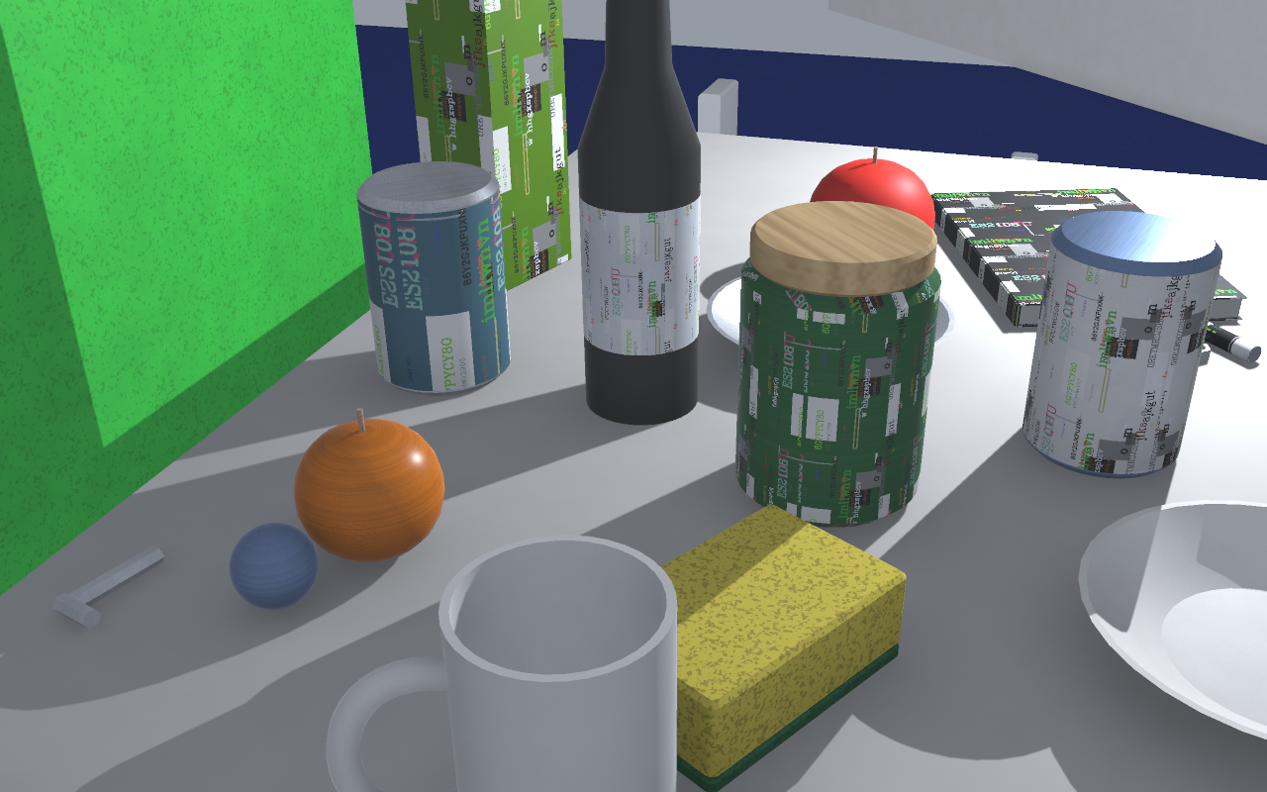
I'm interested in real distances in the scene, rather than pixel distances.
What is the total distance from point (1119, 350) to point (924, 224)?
10.9 cm

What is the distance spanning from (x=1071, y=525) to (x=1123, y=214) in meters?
0.15

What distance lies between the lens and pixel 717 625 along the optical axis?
0.44 metres

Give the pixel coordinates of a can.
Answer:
(1120, 342)

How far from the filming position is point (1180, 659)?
0.47 meters

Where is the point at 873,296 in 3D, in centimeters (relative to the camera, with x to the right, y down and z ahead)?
(9.7, -4.0, 51.0)

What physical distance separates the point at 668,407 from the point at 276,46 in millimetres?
624

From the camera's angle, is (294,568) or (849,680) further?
(294,568)

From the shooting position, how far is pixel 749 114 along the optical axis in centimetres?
422.9

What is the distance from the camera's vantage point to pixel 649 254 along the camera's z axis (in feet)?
1.98

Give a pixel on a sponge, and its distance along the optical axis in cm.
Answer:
[772,637], 43.4 cm

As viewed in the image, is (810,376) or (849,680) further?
(810,376)

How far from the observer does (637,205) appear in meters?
0.59

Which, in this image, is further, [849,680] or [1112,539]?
[1112,539]

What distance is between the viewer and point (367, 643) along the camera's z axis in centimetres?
49.6

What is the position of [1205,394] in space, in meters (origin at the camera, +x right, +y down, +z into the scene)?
(0.305, -0.001, 0.670)

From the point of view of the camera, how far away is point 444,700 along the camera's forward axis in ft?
1.53

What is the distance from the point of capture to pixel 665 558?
0.54 m

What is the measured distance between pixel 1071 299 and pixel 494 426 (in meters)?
0.29
